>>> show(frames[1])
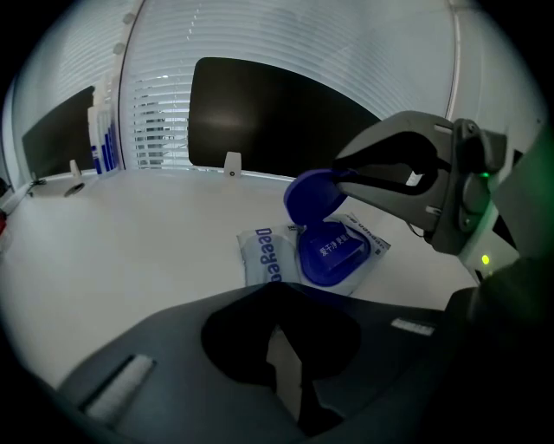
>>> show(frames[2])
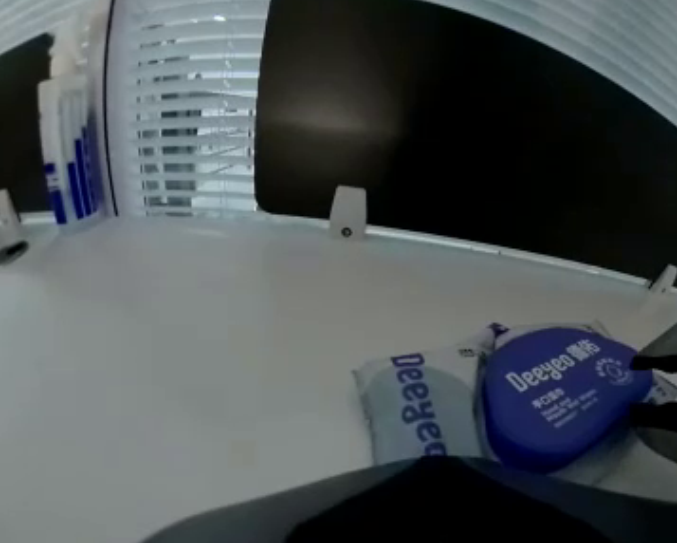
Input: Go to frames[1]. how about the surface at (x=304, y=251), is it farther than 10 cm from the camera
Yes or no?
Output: Yes
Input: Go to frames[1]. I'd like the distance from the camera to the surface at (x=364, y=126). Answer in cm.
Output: Approx. 26.9 cm
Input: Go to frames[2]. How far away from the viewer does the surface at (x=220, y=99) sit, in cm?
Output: Approx. 31.5 cm
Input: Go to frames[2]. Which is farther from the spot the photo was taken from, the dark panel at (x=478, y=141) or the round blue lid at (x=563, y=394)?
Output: The dark panel
